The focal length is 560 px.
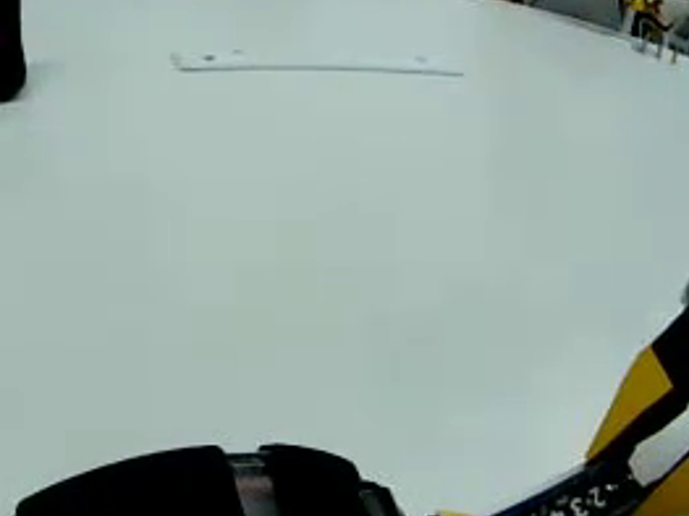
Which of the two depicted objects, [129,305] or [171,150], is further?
[171,150]

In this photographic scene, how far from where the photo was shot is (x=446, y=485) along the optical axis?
187mm

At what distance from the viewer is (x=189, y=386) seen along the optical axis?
19.8cm

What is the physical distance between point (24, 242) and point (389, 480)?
0.197 meters

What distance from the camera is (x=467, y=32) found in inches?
31.33

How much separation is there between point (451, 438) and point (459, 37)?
2.245 ft

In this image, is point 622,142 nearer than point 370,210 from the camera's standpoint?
No

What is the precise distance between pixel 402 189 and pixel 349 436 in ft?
0.614

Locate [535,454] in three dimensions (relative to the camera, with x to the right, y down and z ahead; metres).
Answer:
(0.080, 0.077, 0.205)

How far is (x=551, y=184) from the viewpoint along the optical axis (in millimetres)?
403

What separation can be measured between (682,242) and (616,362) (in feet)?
0.637

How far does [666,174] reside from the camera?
1.635 feet

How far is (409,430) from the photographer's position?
0.671ft

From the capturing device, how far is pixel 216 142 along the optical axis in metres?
0.350

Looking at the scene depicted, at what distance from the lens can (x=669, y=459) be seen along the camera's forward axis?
208 mm

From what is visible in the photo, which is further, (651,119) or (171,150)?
(651,119)

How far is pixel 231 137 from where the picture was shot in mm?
359

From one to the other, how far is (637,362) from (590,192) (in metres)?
0.253

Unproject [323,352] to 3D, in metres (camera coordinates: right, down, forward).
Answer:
(-0.008, 0.039, 0.228)

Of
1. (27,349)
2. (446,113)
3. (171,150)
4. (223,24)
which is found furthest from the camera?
(223,24)

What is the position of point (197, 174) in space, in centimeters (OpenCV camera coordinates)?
(-8.5, -5.0, 31.4)

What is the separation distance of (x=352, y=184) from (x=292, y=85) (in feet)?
0.552

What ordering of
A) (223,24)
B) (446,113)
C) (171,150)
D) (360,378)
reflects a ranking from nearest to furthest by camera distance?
1. (360,378)
2. (171,150)
3. (446,113)
4. (223,24)
